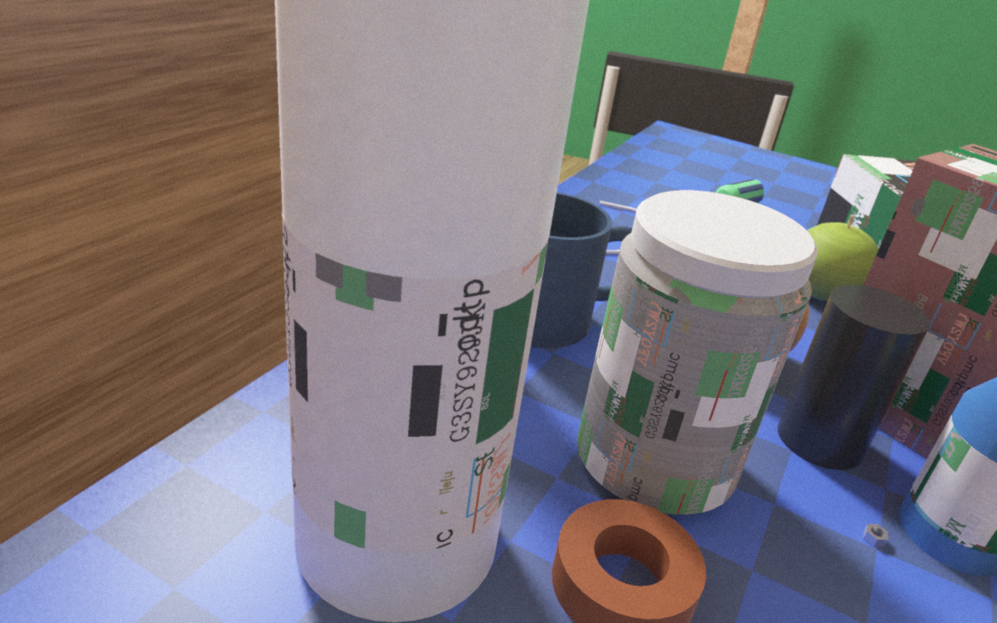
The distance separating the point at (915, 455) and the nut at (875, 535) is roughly 0.089 m.
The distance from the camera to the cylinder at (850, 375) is 0.374 m.
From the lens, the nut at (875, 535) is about 0.356 m away.
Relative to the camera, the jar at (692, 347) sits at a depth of 0.304 m.
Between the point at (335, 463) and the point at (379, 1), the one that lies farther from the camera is the point at (335, 463).
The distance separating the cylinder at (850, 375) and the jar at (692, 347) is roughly 0.121 m.
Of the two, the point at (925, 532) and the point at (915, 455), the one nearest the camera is the point at (925, 532).
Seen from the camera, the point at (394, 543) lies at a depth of 0.268 m.
